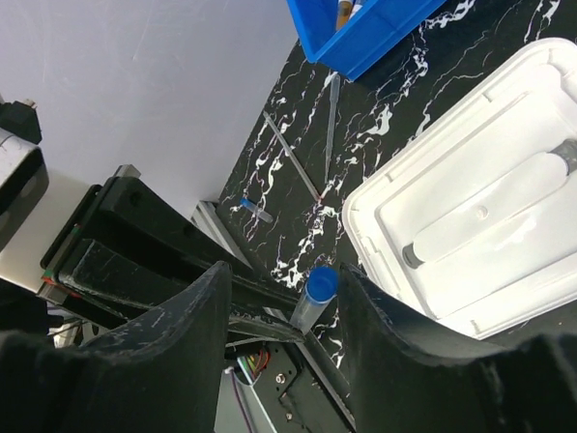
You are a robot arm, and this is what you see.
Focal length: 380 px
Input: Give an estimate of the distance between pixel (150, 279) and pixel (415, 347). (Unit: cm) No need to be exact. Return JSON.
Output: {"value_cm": 15}
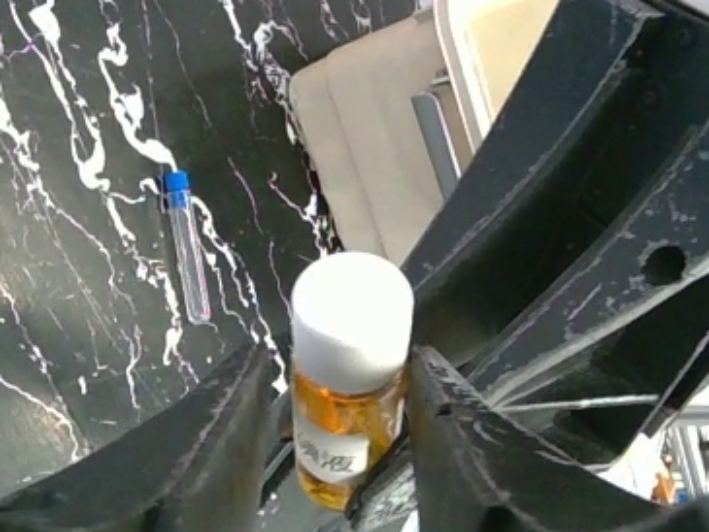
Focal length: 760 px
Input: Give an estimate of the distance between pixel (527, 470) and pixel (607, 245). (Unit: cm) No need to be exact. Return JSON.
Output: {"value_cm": 8}
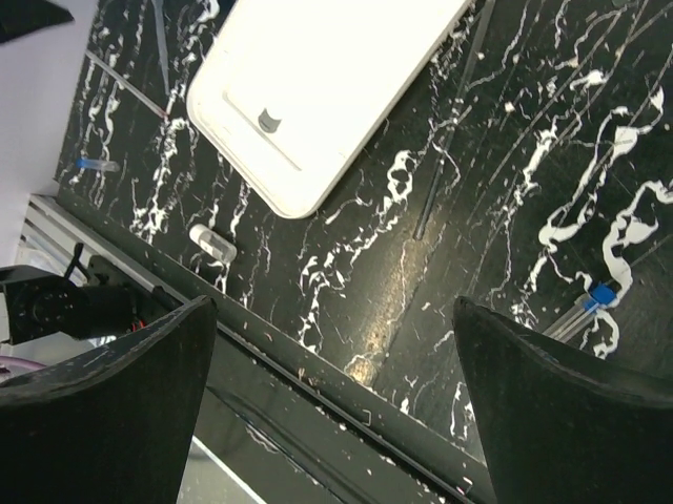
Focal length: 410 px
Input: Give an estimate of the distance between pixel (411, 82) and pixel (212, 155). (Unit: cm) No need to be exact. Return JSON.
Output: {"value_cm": 23}
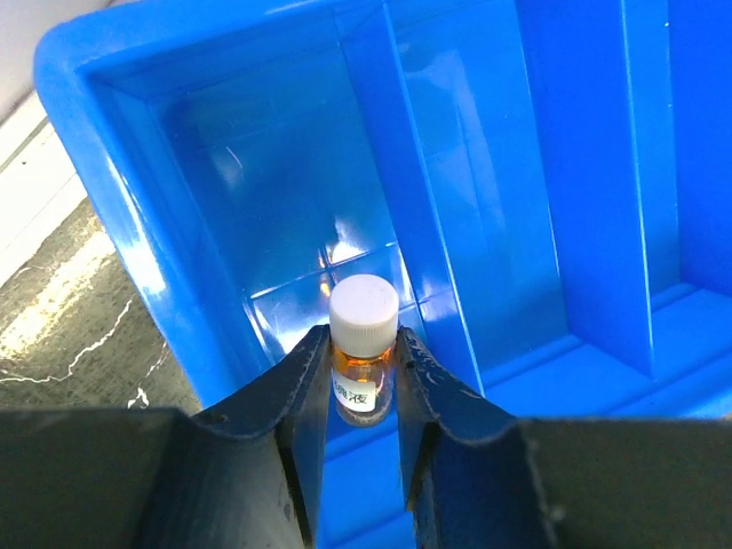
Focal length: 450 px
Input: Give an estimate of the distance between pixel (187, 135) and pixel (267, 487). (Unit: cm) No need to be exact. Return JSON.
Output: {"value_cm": 15}
